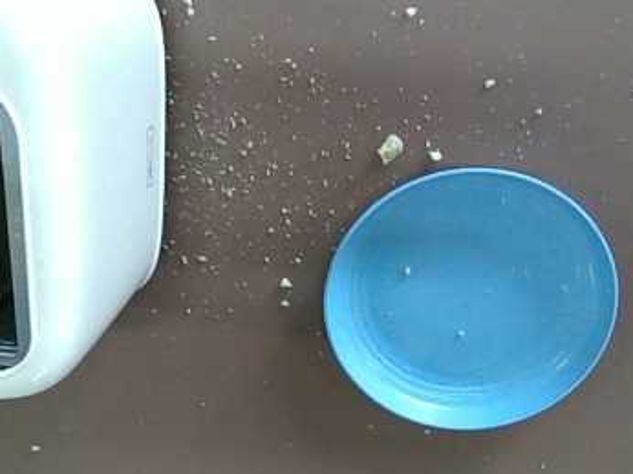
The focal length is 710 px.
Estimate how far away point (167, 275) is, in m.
0.510
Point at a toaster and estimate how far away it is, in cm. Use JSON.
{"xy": [15, 43], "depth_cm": 29.6}
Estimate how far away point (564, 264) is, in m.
0.477
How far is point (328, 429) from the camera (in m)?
0.554
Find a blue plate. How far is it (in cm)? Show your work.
Location: (471, 308)
Edges: (324, 299), (617, 299)
Size in the image = 617 - 324 = 293 px
Real size ≈ 19.6 cm
Distance = focal length * real size / size in the image = 710 * 19.6 / 293 = 47.5 cm
